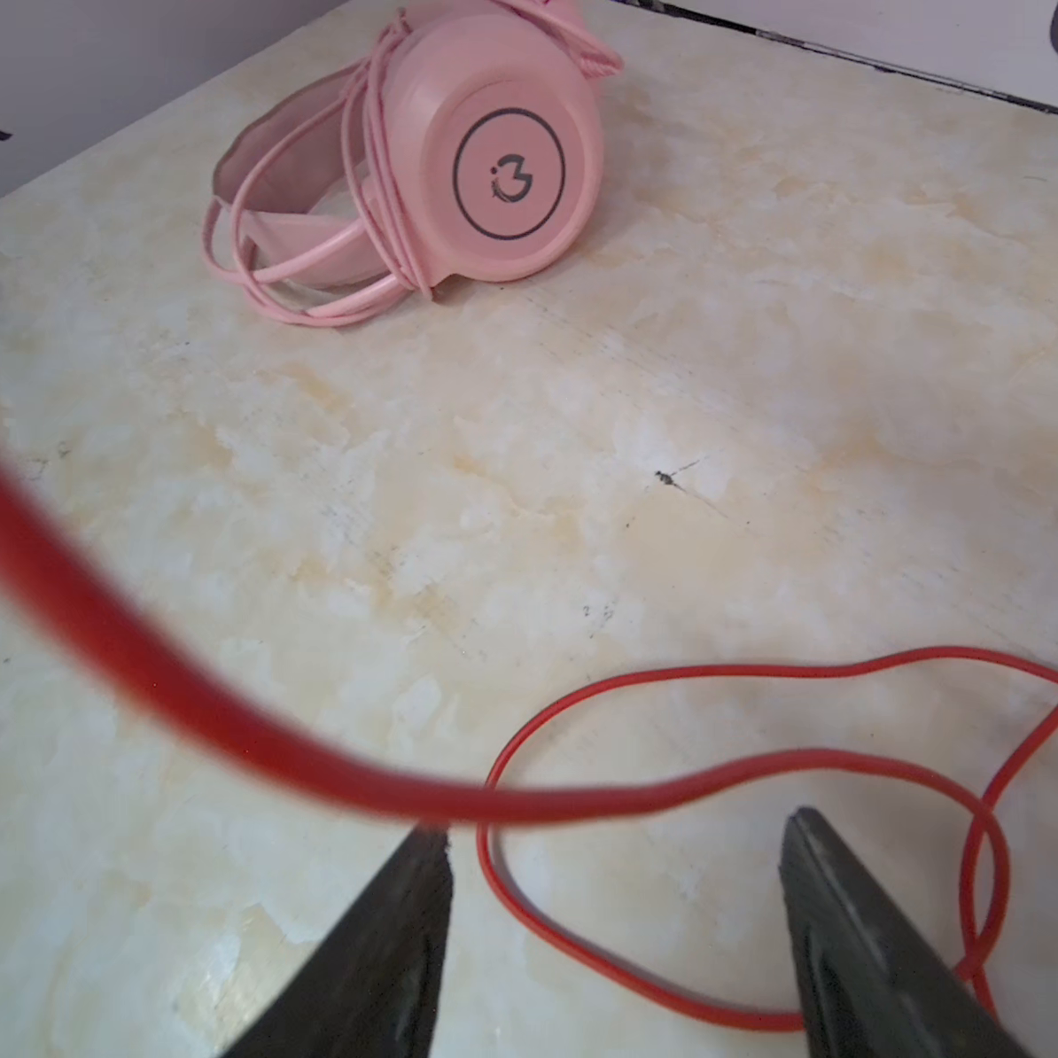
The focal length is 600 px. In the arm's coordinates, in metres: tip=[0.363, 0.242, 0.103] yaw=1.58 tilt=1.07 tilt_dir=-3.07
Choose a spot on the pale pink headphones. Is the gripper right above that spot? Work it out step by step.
Pale pink headphones: pixel (471, 171)
Going straight down, the gripper lands at: (648, 886)
Offset right in the picture ≈ -0.059 m
Offset up in the picture ≈ 0.241 m
Picture right, in the arm's axes = (cos(yaw), sin(yaw)) = (cos(1.58), sin(1.58)) = (-0.009, 1.000)
Picture up, in the arm's axes = (-sin(yaw), cos(yaw)) = (-1.000, -0.009)
Move = offset right × picture right + offset up × picture up = -0.059 × (-0.009, 1.000) + 0.241 × (-1.000, -0.009) = (-0.240, -0.061) m
Target = tip + move = (0.363, 0.242) + (-0.240, -0.061) = (0.123, 0.181) m
Distance to move = √((-0.240)² + (-0.061)²) = 0.248 m
Lined up (within 0.02 m)? 0.248 ≥ 0.02, so no
